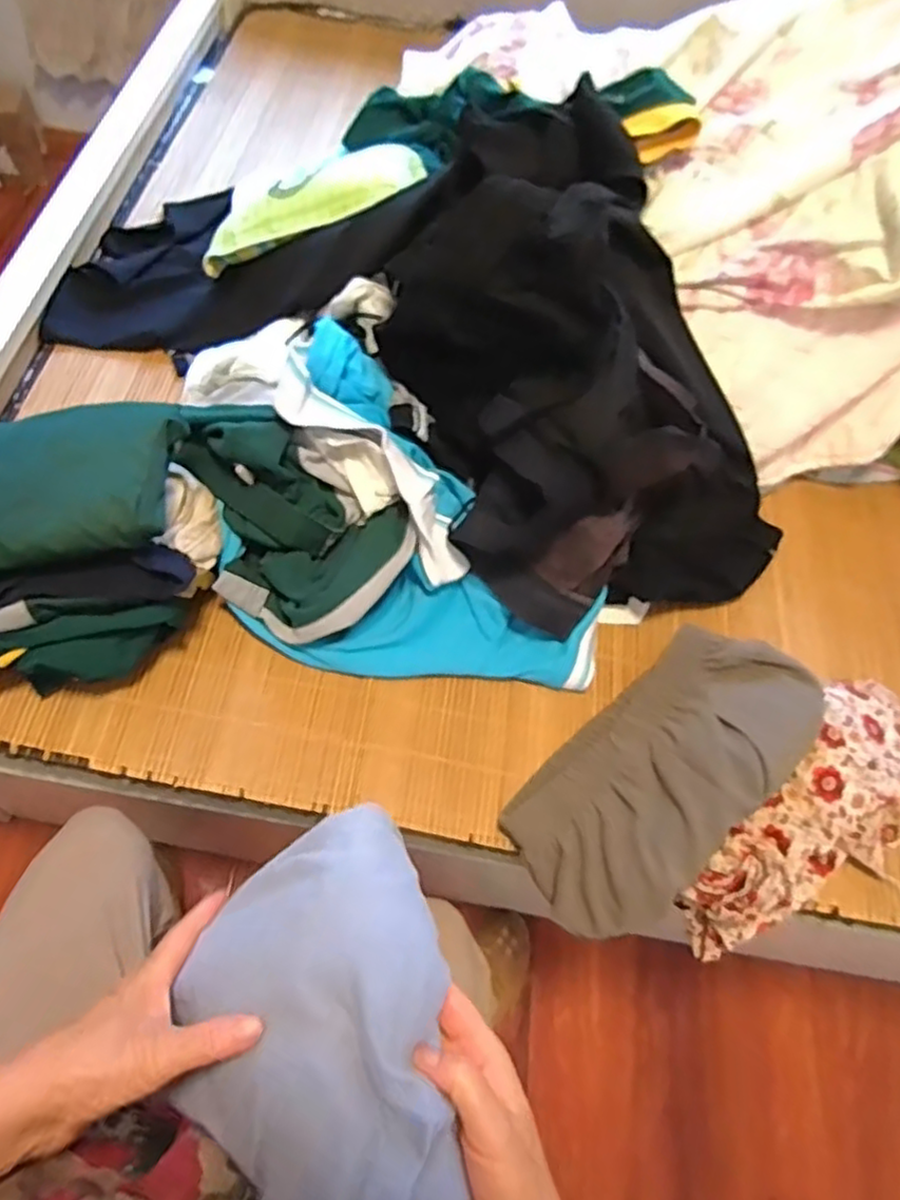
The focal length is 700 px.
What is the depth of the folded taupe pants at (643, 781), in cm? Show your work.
Edge pixels: (551, 918), (803, 667)
Actual size ≈ 33.9 cm
Size in pixels = sqrt((803 - 551)^2 + (918 - 667)^2) = 356 px
Distance = focal length * actual size / size in pixels = 700 * 33.9 / 356 = 66.7 cm
